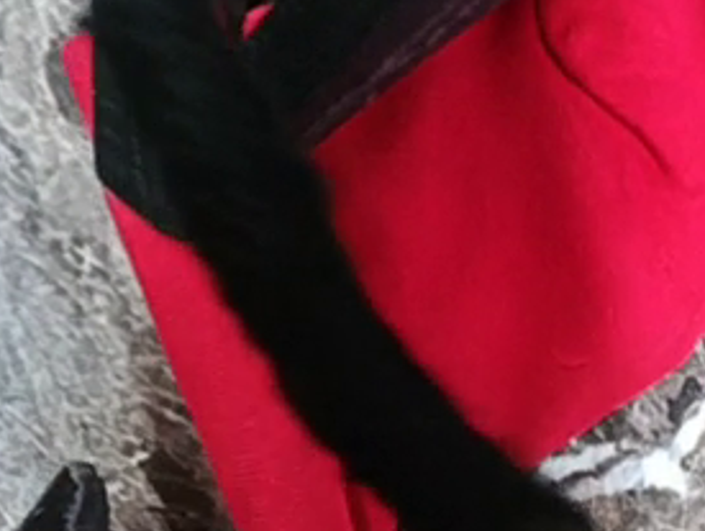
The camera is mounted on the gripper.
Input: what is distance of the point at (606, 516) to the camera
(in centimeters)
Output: 13.8 centimeters
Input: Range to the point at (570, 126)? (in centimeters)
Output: 13.2 centimeters
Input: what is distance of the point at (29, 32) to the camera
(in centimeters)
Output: 11.4 centimeters
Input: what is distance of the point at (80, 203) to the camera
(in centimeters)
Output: 11.6 centimeters
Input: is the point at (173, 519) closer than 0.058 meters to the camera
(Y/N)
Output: N
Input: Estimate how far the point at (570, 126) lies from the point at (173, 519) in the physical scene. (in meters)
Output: 0.083 meters
